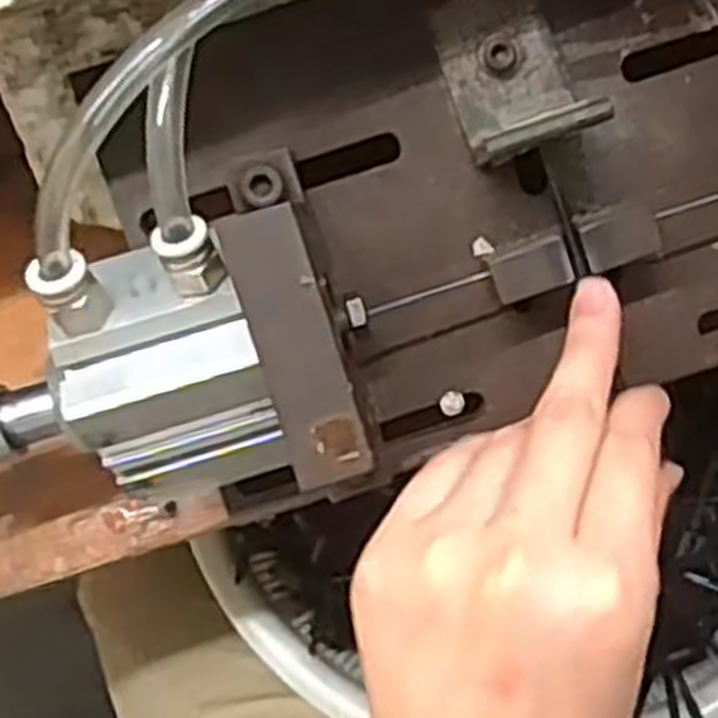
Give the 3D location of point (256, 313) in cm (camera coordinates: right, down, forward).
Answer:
(-2.4, -1.1, 26.5)

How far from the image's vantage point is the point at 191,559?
21.29 inches

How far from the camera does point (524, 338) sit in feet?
1.10

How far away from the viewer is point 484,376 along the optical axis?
0.34 meters

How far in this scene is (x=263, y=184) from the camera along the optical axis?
0.31 meters

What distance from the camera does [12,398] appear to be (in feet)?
1.01

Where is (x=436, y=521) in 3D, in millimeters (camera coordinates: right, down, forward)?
(19, 38, 253)

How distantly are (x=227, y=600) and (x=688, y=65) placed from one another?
33.2 cm

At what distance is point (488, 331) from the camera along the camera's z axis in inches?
13.19

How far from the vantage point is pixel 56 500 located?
0.37 meters

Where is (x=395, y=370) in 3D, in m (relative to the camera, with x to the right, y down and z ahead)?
(0.013, 0.003, 0.338)

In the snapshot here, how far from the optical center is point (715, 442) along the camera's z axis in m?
0.51

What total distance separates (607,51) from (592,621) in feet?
0.60

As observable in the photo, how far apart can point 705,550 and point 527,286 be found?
0.25 meters

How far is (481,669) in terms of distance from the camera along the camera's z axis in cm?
23.6
